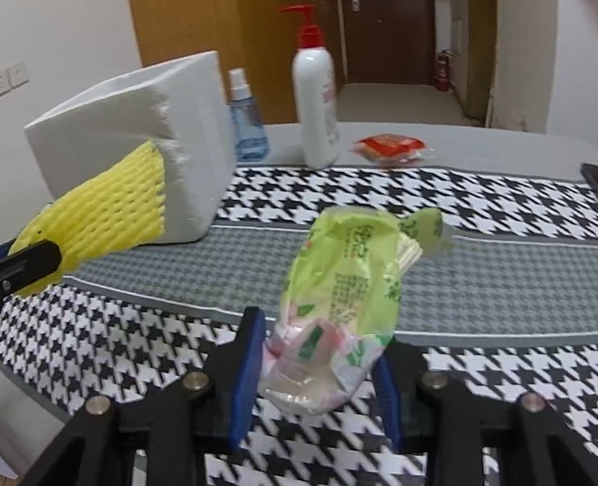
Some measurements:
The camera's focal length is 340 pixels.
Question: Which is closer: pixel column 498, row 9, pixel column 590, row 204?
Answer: pixel column 590, row 204

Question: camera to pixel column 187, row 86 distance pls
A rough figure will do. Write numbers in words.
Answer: twenty-eight centimetres

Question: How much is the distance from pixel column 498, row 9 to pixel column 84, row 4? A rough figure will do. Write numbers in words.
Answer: two hundred thirteen centimetres

